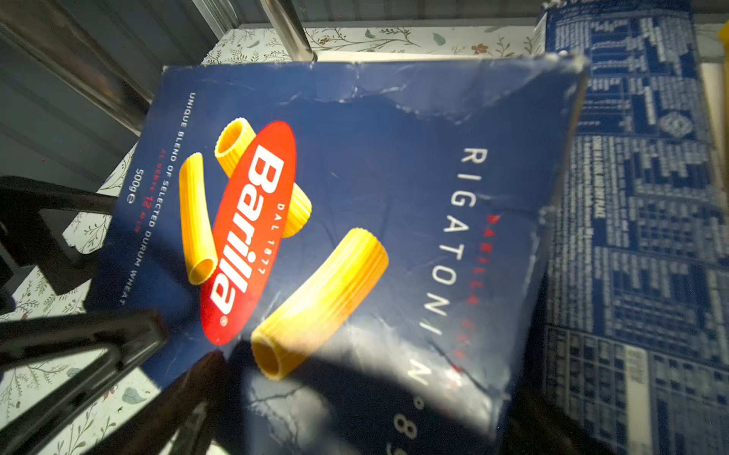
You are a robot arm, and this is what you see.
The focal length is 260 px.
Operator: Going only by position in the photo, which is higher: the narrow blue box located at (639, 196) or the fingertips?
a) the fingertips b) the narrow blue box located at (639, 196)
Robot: b
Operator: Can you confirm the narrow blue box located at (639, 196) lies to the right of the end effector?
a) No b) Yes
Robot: b
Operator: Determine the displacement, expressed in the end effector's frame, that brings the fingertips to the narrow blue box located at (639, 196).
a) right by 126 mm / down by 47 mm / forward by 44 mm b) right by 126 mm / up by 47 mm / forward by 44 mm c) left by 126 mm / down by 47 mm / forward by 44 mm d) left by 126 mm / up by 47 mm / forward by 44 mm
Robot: b
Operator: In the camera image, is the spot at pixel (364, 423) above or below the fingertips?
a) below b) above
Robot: a
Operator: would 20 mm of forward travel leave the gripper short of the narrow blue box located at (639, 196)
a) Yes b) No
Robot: a
